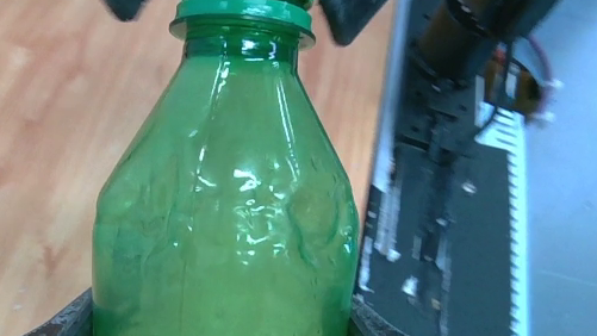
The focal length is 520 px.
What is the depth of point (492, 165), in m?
0.433
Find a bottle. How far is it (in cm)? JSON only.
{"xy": [224, 242], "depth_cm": 9.4}
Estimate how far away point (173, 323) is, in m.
0.097
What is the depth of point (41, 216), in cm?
35.3
